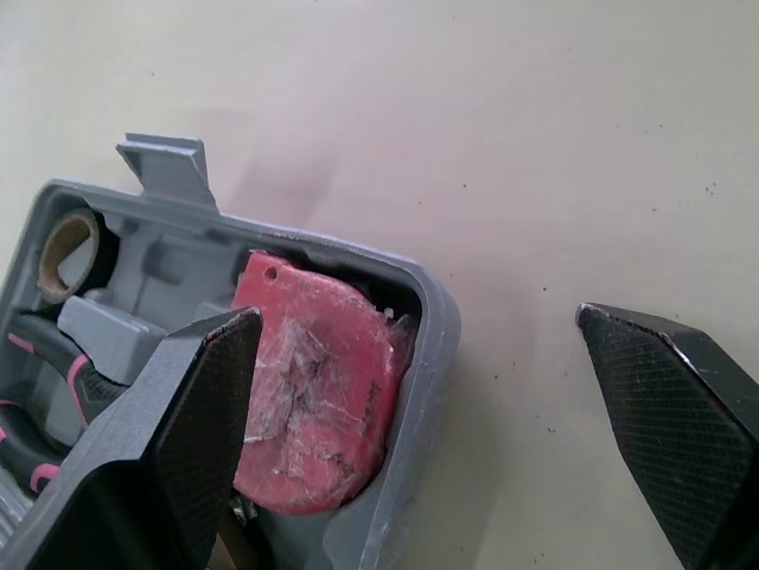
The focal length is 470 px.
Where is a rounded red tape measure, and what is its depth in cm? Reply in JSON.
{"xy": [314, 392], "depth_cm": 10.2}
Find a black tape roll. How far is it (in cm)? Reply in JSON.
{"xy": [68, 247], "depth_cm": 19.6}
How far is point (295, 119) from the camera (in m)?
0.145
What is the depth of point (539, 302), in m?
0.100
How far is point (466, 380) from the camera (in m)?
0.104
